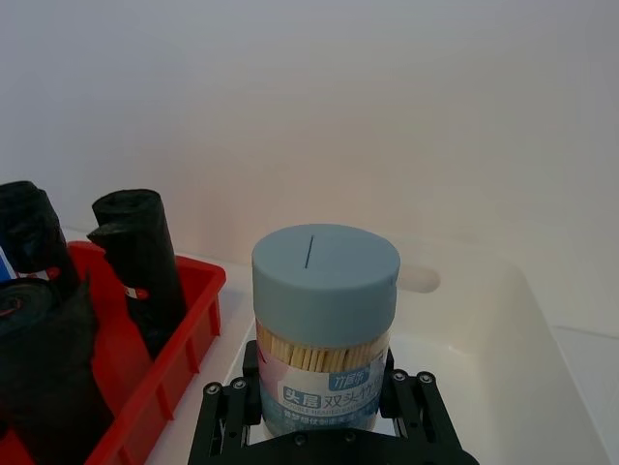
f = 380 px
Checking: how far is the pale blue-grey cap from my camera right now (centimetres)?
=> It's about 10.4 centimetres away.
Before I do anything, I need to know how wide the pale blue-grey cap is. Give it in centimetres.
=> It's about 4.2 centimetres across.
